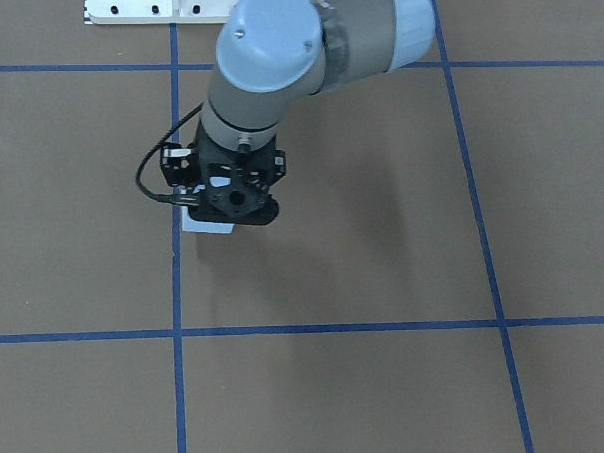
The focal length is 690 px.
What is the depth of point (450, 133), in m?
0.974
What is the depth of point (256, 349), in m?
0.831
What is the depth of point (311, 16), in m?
0.538
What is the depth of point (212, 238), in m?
0.881
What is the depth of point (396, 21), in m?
0.580
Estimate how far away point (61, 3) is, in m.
1.036
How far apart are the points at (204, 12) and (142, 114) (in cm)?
19.3
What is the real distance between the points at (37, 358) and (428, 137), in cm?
60.2
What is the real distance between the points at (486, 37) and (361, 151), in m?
0.299
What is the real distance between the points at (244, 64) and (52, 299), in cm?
43.5
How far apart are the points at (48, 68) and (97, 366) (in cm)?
44.2
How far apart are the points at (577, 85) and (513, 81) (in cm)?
9.5
